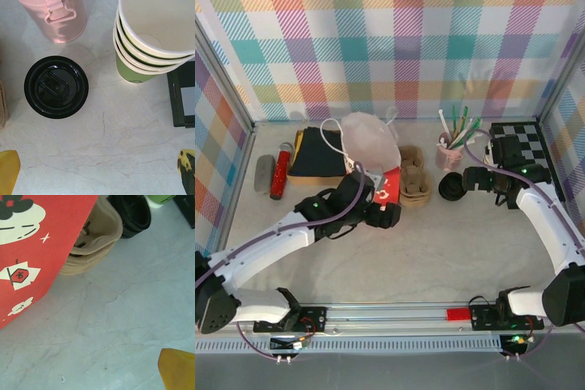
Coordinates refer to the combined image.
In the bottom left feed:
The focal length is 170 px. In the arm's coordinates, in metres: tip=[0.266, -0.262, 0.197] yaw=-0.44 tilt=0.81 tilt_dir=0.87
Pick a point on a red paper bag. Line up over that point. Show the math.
Red paper bag: at (2, 245)
Where the gripper would land: (43, 352)
Gap right in the picture ≈ -0.041 m
Gap up in the picture ≈ 0.052 m
Picture right, in the arm's axes = (cos(yaw), sin(yaw)) = (cos(-0.44), sin(-0.44)) = (0.905, -0.426)
Picture up, in the arm's axes = (-sin(yaw), cos(yaw)) = (0.426, 0.905)
Move = gap right × picture right + gap up × picture up = -0.041 × (0.905, -0.426) + 0.052 × (0.426, 0.905) = (-0.015, 0.065) m
Target = tip + move = (0.266, -0.262) + (-0.015, 0.065) = (0.251, -0.197) m
Length of the move = √((-0.015)² + 0.065²) = 0.067 m
Lined up already (within 0.02 m)? 0.067 ≥ 0.02, so no
